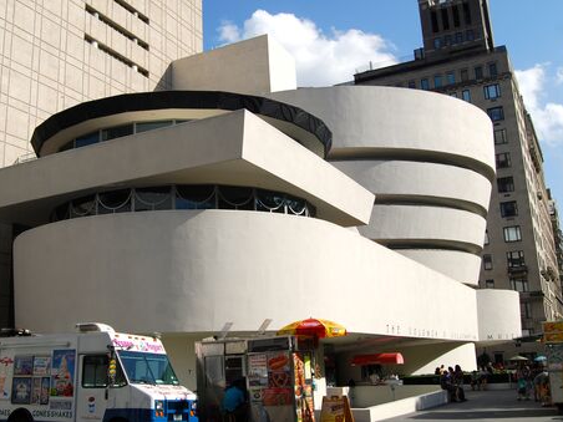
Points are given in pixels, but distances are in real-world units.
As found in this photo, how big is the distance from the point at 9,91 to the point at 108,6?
41.3 ft

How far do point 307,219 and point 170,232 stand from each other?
19.1 ft

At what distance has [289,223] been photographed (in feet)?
87.3

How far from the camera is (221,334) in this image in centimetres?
2481

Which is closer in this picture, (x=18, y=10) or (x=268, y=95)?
(x=18, y=10)

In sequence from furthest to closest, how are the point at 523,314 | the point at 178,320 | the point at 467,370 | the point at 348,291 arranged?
the point at 523,314 → the point at 467,370 → the point at 348,291 → the point at 178,320

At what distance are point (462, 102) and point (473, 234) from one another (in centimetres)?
1026

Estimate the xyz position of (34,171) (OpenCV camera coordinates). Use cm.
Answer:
(-1038, -167, 2740)

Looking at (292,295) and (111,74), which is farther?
(111,74)

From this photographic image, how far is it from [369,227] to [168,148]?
24235mm

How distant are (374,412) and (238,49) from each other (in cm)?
3515

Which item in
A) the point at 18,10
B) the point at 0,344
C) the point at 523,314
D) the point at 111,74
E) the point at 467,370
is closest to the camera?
the point at 0,344

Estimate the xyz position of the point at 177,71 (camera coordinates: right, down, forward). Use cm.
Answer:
(-823, -1103, 5211)

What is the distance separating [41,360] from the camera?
15.7 meters

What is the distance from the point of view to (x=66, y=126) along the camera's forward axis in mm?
29082

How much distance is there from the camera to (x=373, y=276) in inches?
1293

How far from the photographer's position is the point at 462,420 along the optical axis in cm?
2082

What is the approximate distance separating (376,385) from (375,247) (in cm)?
748

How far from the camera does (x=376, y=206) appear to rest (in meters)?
46.6

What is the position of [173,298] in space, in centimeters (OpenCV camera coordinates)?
(-403, 326, 2465)

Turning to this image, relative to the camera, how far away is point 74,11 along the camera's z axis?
42.2 meters

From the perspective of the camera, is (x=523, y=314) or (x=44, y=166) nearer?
(x=44, y=166)

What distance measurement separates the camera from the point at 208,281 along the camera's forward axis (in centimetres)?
2498
